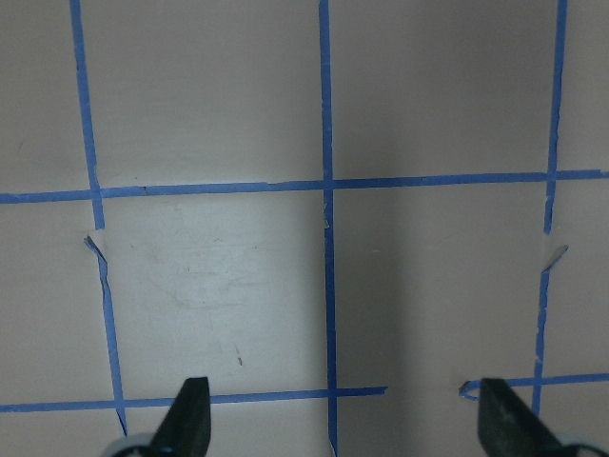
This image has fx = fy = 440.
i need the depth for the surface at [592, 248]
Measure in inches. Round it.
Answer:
19 inches
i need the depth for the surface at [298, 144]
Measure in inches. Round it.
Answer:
18 inches
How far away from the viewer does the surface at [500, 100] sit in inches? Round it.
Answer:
18 inches
